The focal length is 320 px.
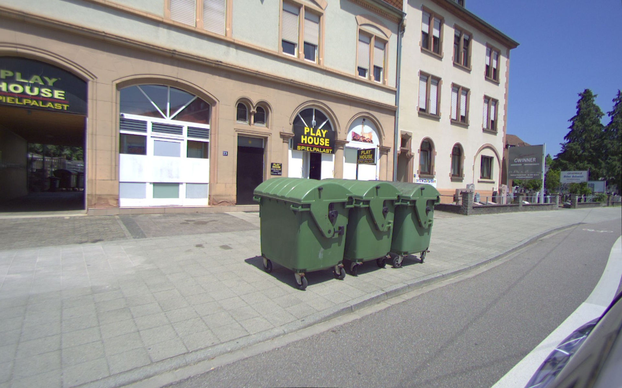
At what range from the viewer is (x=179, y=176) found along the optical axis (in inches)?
415

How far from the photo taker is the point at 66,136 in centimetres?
1389

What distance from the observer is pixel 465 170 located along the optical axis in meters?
20.0

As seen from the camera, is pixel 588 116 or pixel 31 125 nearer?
pixel 31 125

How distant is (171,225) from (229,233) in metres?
1.70

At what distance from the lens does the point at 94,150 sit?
8922mm

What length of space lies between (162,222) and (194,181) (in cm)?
265

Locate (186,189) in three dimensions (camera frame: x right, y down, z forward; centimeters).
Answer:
(-401, -2, 1068)

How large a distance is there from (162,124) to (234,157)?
8.10 feet

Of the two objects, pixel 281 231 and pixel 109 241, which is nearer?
pixel 281 231

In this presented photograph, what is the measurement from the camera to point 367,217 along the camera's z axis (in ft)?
16.1

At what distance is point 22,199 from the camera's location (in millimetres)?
13540

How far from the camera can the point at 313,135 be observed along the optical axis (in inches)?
522

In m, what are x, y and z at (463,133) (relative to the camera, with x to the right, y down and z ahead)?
(9.60, -3.37, 19.70)

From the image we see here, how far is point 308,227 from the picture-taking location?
4269mm

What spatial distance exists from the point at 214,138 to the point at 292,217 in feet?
24.3

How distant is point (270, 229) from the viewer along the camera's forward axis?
15.8 feet

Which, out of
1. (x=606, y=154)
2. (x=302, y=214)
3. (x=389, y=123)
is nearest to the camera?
(x=302, y=214)

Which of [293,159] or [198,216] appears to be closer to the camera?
[198,216]

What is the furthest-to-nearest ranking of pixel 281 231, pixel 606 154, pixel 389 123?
pixel 606 154, pixel 389 123, pixel 281 231

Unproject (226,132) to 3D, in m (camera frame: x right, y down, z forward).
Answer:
(-2.76, -1.92, 11.08)

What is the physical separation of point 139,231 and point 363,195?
5364 mm

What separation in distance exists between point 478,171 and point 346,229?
19661 mm
